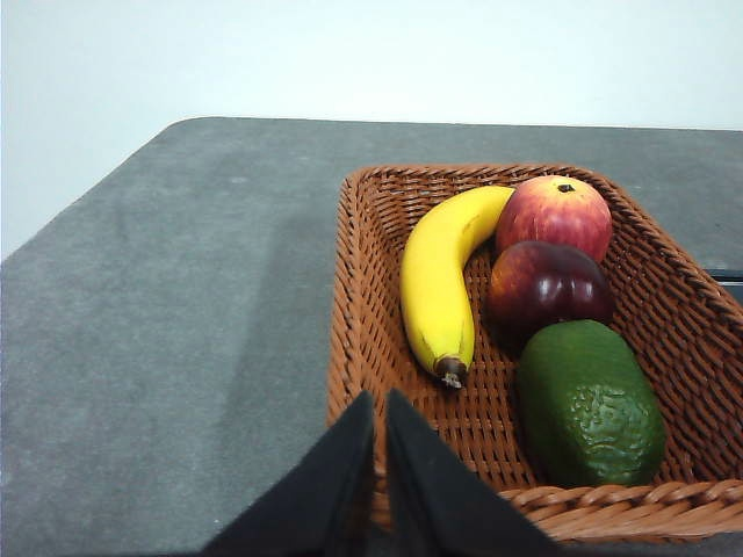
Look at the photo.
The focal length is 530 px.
(1) Is the wicker basket located at (361, 302) within 0.5 inches of the gripper's line of approach? Return a boolean.
Solution: false
(2) Find: distance between gripper tips and the avocado located at (591, 404). I need it in inches.
Solution: 4.7
(3) What distance separates the dark plum located at (546, 284) from the camera, in inches?
Solution: 10.6
(4) How distant is the red apple located at (557, 214) from the gripper fingertips, in inches?
Solution: 9.0
(5) What is the separation between the fingertips and the banana located at (440, 280), in inches?
Solution: 6.8
(6) Does the TCP fall short of the wicker basket located at (361, 302) after 12 inches along its heading? Return a boolean.
Solution: false
